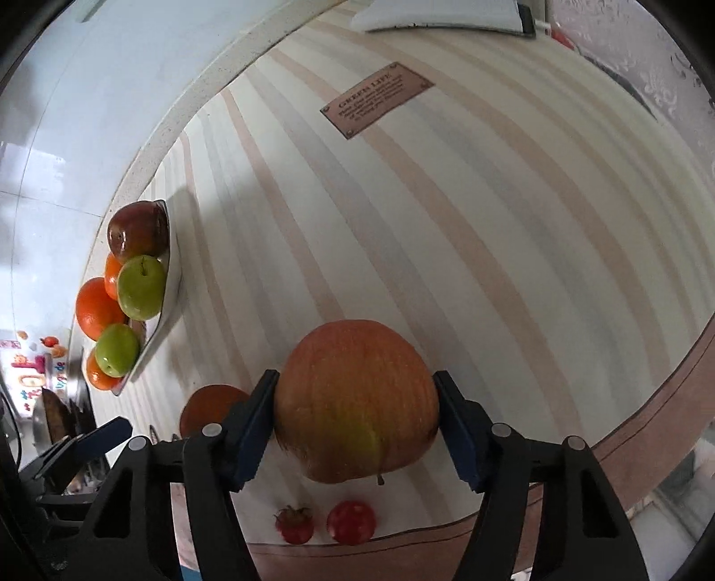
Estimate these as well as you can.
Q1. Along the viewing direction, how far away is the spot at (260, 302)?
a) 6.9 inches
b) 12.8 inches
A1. a

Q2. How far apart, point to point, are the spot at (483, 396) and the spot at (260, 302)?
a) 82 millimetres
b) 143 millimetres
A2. b

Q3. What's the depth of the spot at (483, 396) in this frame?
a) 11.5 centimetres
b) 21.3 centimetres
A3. a

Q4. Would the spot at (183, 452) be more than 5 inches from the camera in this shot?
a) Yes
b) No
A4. b

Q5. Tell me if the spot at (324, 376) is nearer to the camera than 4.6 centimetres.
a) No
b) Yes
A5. a

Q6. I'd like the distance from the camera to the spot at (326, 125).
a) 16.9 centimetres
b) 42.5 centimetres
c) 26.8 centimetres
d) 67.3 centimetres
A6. a

